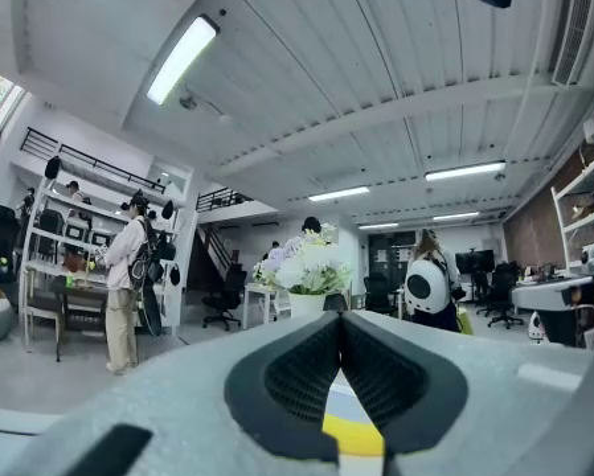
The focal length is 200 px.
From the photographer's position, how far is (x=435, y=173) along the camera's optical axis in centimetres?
241.2

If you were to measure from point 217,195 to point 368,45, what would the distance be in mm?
5732

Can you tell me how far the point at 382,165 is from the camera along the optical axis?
312.0cm

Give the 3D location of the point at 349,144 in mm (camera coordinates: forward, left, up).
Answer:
(2722, -764, 1409)

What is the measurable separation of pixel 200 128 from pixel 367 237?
15.241ft

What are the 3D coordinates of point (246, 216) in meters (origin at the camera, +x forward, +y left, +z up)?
(5.583, 1.403, 0.589)

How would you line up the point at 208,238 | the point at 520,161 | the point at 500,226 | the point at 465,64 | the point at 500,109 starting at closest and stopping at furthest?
the point at 465,64 → the point at 500,109 → the point at 520,161 → the point at 500,226 → the point at 208,238

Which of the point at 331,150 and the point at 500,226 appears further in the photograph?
the point at 500,226

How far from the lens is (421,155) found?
2.619 metres

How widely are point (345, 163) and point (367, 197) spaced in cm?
152.2

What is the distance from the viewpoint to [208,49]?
1.444m

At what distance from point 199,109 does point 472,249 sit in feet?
20.622

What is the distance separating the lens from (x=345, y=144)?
2738 mm

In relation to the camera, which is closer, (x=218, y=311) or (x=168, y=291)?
(x=168, y=291)

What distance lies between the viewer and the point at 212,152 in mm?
3390

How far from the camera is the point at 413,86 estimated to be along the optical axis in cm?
150.4

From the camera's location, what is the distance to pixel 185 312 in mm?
3678

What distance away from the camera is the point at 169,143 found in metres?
3.116

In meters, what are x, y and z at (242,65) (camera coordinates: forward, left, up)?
(1.626, 0.641, 1.721)

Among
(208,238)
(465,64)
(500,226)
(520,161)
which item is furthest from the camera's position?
(208,238)

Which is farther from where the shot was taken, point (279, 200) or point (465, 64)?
point (279, 200)

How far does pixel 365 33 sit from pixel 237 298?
4.202m

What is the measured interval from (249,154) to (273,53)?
6.284 ft
